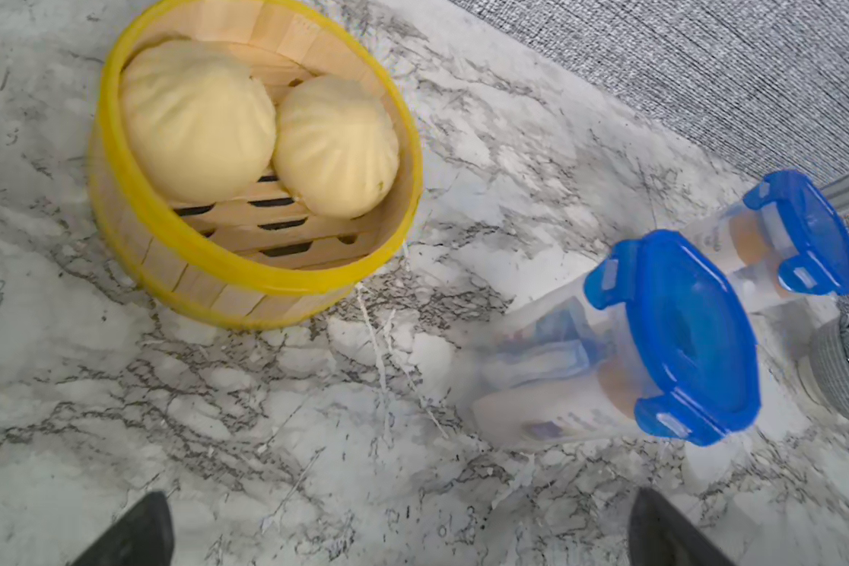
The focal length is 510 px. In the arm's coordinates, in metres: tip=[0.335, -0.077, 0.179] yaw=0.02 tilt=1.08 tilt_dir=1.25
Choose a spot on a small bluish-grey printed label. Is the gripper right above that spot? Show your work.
Small bluish-grey printed label: at (545, 431)
Going straight down, the gripper lands at: (191, 525)
Error right in the picture ~ 0.162 m
Error up in the picture ~ 0.040 m
Picture right, in the arm's axes = (cos(yaw), sin(yaw)) = (cos(0.02), sin(0.02)) = (1.000, 0.020)
Picture up, in the arm's axes = (-sin(yaw), cos(yaw)) = (-0.020, 1.000)
Move = error right * picture right + error up * picture up = 0.162 * (1.000, 0.020) + 0.040 * (-0.020, 1.000) = (0.161, 0.043) m
Target = tip + move = (0.335, -0.077) + (0.161, 0.043) = (0.496, -0.034) m
Length of the move = sqrt(0.161**2 + 0.043**2) = 0.167 m
Lined up (within 0.02 m)? 0.167 >= 0.02, so no
